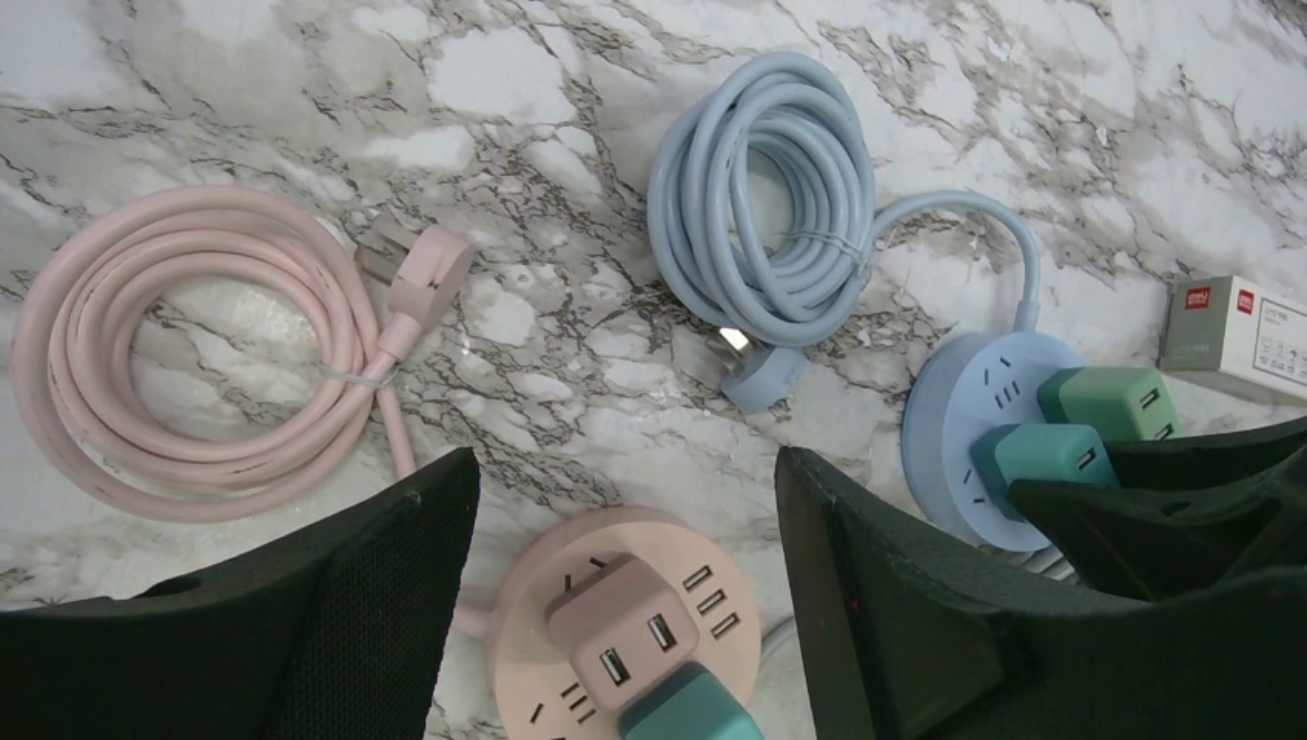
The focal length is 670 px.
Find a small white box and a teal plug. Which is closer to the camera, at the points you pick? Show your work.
Small white box: pixel (1236, 327), depth ~ 36.9 cm
Teal plug: pixel (1022, 450), depth ~ 28.5 cm
Compare the depths: 28.5 < 36.9
Closer to the camera: teal plug
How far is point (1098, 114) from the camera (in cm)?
38.3
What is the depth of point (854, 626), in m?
0.09
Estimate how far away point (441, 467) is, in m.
0.13
